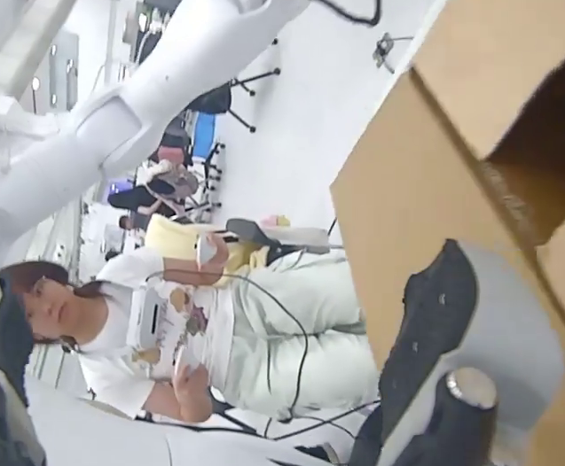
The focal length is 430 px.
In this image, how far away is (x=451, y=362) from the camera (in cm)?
8.1

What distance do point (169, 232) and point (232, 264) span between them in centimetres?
23.5

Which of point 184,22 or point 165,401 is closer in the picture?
point 184,22

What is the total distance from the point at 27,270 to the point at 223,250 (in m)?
0.55

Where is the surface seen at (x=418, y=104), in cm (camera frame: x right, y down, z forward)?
(9.0, -8.8, 29.8)

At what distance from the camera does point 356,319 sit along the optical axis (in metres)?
0.93

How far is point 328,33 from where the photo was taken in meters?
2.39

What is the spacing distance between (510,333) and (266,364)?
97.3cm

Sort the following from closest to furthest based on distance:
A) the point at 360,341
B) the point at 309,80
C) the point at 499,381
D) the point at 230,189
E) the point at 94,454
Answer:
the point at 499,381 < the point at 94,454 < the point at 360,341 < the point at 309,80 < the point at 230,189

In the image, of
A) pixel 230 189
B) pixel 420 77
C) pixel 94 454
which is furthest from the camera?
pixel 230 189

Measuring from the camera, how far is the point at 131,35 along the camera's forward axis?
5489 millimetres

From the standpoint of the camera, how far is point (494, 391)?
0.07 meters

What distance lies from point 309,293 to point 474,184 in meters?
0.75

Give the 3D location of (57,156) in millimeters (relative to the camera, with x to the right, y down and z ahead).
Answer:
(-297, -103, 518)

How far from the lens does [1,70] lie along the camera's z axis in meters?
5.20

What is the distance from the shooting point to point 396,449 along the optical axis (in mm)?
77

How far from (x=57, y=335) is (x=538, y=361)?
3.771 feet

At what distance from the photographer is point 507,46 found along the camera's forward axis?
224 mm

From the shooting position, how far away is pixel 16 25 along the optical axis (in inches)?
213.28

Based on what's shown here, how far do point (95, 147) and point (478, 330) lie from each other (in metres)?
0.56

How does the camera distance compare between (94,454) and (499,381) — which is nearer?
(499,381)

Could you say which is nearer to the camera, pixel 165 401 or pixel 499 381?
pixel 499 381

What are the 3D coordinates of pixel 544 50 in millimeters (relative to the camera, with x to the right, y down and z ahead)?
(119, -83, 202)
